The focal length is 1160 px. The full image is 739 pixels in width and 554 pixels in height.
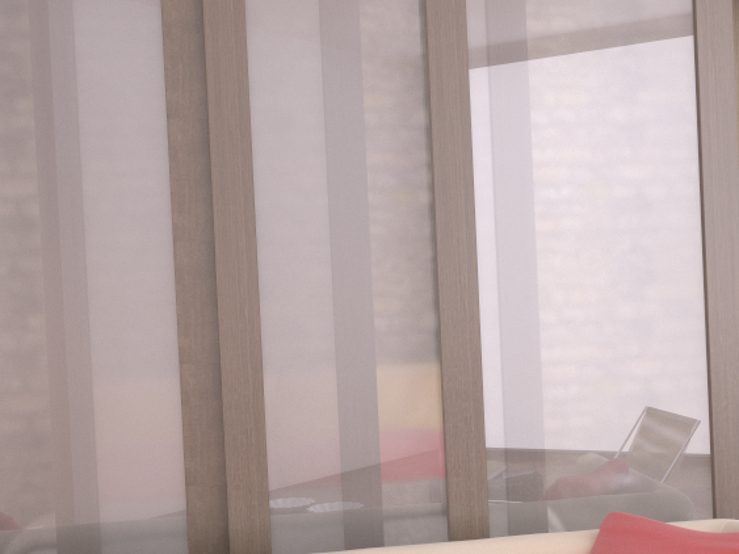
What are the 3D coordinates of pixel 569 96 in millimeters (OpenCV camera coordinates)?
(504, -456, 2924)

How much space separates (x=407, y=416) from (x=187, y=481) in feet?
1.85

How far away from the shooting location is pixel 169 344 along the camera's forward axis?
2.91 m

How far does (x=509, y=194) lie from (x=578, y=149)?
8.4 inches

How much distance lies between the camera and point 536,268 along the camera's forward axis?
9.54 feet

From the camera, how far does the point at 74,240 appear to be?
289cm

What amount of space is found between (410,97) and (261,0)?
1.41 ft

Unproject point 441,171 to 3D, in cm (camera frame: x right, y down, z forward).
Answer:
(18, -26, 288)

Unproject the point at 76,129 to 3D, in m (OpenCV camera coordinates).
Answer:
(-0.70, -0.35, 2.90)

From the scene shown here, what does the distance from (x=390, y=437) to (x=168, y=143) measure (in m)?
0.90

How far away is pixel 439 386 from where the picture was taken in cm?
293

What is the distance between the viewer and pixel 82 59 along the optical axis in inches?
114

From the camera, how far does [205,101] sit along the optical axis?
2.92 m

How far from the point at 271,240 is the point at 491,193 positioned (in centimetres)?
56

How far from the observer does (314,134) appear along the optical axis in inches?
115

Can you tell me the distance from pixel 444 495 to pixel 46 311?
3.51 feet

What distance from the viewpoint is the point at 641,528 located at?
256 cm

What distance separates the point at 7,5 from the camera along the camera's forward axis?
9.48 feet
